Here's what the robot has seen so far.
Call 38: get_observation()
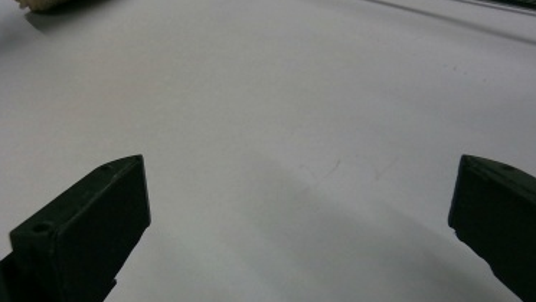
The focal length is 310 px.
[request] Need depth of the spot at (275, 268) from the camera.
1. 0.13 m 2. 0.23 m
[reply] 1. 0.13 m
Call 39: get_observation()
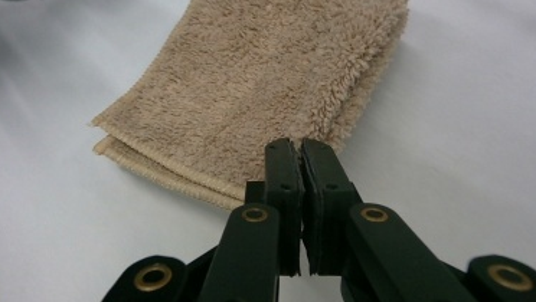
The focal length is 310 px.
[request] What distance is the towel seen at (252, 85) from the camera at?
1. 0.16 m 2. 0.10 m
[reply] 1. 0.16 m
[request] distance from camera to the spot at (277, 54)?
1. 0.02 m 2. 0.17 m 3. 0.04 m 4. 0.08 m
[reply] 2. 0.17 m
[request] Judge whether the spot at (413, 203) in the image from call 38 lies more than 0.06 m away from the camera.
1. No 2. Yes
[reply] 2. Yes
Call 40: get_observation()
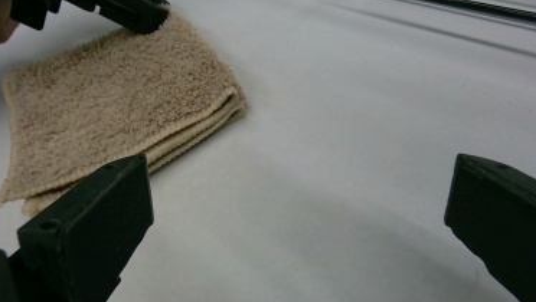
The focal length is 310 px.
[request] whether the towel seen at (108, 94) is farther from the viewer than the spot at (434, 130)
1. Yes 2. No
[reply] 1. Yes
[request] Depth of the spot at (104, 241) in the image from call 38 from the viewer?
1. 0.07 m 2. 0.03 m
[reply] 1. 0.07 m
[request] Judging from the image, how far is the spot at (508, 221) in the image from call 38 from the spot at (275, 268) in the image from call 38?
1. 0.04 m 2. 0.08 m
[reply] 2. 0.08 m
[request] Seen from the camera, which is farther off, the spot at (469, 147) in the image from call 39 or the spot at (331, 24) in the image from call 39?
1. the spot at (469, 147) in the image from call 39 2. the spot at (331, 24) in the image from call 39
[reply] 2. the spot at (331, 24) in the image from call 39
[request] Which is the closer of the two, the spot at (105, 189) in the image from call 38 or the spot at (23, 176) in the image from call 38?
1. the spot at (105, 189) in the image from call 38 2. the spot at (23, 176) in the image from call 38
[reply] 1. the spot at (105, 189) in the image from call 38
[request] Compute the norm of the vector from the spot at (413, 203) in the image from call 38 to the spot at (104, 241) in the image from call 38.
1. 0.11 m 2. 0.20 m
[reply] 1. 0.11 m
